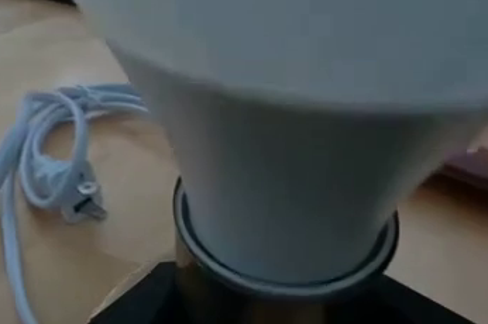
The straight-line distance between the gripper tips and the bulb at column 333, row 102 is 7.1 centimeters.
